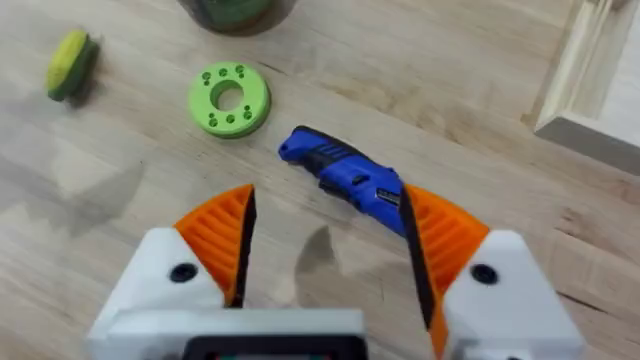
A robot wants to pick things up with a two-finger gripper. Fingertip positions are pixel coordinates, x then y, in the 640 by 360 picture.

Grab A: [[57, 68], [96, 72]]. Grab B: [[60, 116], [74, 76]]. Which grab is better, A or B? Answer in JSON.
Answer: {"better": "A", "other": "finger_hits_object"}

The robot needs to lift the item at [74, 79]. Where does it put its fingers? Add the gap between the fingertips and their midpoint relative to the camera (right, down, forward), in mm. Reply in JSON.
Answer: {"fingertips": [[40, 90], [97, 94]], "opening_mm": 72, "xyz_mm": [-303, -97, 433]}

